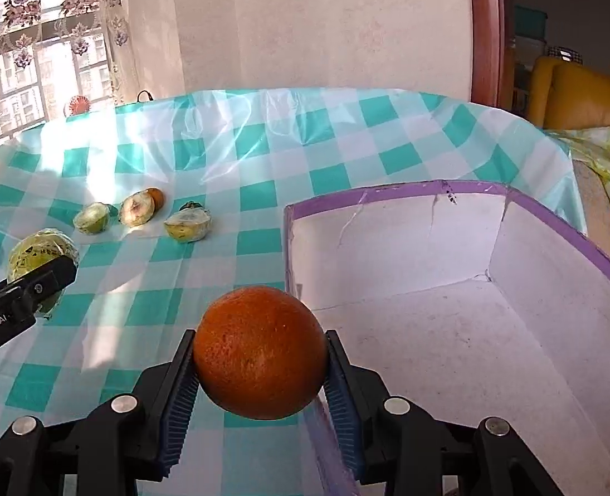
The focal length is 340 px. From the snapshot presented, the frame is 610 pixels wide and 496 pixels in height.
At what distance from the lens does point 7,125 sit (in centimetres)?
95.9

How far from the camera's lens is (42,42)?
2.697 ft

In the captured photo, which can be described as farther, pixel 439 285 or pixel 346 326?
pixel 439 285

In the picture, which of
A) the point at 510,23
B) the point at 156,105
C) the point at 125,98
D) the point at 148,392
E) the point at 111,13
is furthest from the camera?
the point at 125,98

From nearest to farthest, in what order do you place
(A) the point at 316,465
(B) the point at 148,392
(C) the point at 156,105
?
(B) the point at 148,392 < (A) the point at 316,465 < (C) the point at 156,105

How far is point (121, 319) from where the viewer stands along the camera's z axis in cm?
31.8

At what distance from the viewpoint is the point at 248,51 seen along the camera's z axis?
3.322ft

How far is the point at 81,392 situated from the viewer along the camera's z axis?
0.238 meters

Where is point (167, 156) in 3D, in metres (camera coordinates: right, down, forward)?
(-0.234, -0.160, 0.545)

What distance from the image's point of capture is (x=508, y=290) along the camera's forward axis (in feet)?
1.075

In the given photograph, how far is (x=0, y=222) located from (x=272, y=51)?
2.978ft

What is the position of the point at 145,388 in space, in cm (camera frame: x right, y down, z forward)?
(-4.2, 3.8, 8.0)

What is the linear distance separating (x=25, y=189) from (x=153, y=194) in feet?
0.796

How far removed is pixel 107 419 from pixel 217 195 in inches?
19.60

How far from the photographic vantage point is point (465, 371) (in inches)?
10.38

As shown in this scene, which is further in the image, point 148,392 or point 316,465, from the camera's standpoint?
point 316,465

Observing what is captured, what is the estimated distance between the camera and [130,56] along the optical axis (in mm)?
1055

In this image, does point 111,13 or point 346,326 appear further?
point 111,13

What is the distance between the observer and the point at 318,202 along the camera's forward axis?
27.0 centimetres

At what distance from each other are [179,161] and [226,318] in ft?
1.706

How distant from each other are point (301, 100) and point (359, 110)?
99 mm

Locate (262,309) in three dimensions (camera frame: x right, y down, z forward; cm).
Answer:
(-1.3, 1.8, 10.1)

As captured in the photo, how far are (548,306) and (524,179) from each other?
146mm
